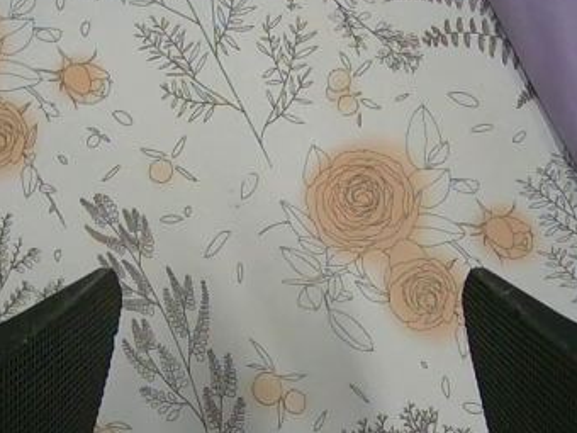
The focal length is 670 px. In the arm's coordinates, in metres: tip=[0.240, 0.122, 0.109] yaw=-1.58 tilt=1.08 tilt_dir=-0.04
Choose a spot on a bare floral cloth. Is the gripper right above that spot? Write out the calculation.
Bare floral cloth: pixel (78, 29)
Where the gripper would land: (277, 306)
Gap right in the picture ≈ -0.079 m
Gap up in the picture ≈ 0.106 m
Picture right, in the arm's axes = (cos(yaw), sin(yaw)) = (cos(-1.58), sin(-1.58)) = (-0.009, -1.000)
Picture up, in the arm's axes = (-sin(yaw), cos(yaw)) = (1.000, -0.009)
Move = gap right × picture right + gap up × picture up = -0.079 × (-0.009, -1.000) + 0.106 × (1.000, -0.009) = (0.107, 0.078) m
New position = tip + move = (0.240, 0.122) + (0.107, 0.078) = (0.347, 0.200) m
Length of the move = √(0.107² + 0.078²) = 0.132 m
Lined up (within 0.02 m)? 0.132 ≥ 0.02, so no
